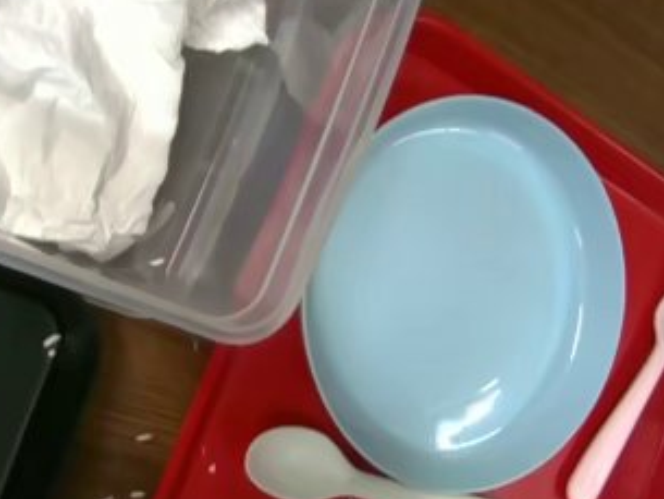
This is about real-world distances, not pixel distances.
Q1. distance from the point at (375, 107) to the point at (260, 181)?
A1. Looks like 9 cm.

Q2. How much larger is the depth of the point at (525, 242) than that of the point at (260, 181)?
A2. Something like 8 cm.

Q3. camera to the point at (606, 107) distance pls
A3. The camera is 41 cm from the point at (606, 107).

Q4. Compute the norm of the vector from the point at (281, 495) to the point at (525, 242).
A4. Roughly 18 cm in a straight line.

